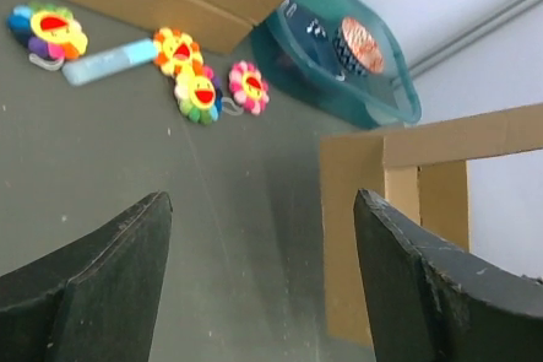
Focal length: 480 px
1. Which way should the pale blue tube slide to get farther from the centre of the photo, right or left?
left
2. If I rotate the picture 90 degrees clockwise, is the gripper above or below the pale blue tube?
below
